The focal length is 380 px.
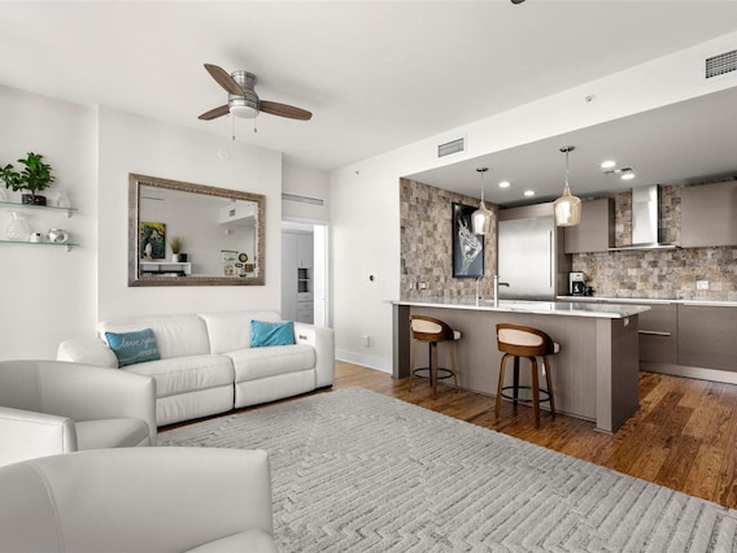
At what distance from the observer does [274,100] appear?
3.57 metres

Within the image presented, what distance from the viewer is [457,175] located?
471 cm

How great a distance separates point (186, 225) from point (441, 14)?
3262 mm

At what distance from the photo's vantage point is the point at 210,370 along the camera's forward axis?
3329 mm

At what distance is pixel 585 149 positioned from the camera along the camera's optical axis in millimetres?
3698

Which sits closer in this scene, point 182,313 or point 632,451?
point 632,451

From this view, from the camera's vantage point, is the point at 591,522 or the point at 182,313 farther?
the point at 182,313

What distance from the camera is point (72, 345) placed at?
9.87 ft

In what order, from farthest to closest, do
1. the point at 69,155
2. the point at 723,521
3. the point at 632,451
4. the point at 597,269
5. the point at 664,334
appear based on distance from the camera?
the point at 597,269 → the point at 664,334 → the point at 69,155 → the point at 632,451 → the point at 723,521

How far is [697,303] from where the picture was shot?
172 inches

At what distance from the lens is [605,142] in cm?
348

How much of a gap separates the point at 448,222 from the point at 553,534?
4272mm

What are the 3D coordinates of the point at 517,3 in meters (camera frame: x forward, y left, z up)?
(2.19, -0.87, 1.59)

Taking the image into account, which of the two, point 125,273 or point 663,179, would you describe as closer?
point 125,273

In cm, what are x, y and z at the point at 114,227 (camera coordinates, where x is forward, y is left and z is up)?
(382, 247, 47)

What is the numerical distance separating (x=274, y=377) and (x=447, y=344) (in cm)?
188

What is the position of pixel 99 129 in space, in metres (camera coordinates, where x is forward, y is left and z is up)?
(3.71, 2.54, 1.39)

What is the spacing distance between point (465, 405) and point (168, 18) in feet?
12.3

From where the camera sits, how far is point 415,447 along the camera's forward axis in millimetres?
2637

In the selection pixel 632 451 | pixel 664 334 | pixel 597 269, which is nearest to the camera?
pixel 632 451

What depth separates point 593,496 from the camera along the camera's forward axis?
2006 mm

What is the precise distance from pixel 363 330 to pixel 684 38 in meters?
4.24

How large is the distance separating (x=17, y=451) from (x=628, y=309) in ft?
12.9
